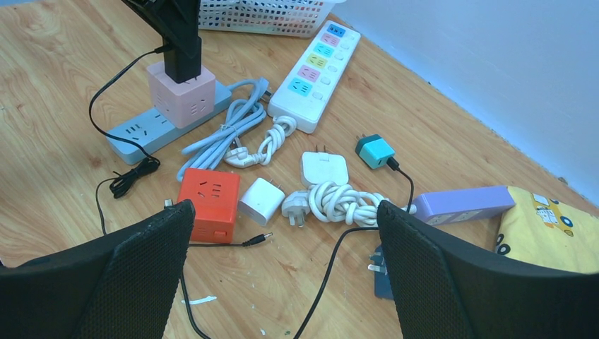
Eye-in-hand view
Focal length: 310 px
With y measured upward from the image's bottom edge, is the y of the pink adapter greater than the y of the red cube socket? Return JSON.
Answer:
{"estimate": "yes"}
Suppose the image is cut down the middle and the two halves trade places. Would the red cube socket then sit in the right-hand half? Return JSON.
Answer:
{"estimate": "yes"}
With pixel x increasing to the right, is the pink adapter's x-coordinate minus the image centre's x negative or positive? Return JSON.
Answer:
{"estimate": "negative"}
If the photo is rotated 90 degrees clockwise, which ends up farther left: the pink adapter or the red cube socket? Return JSON.
Answer:
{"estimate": "the red cube socket"}
When laying out callouts, which side of the red cube socket, right or left, is farther from the gripper? Return JSON.
Answer:
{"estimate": "left"}
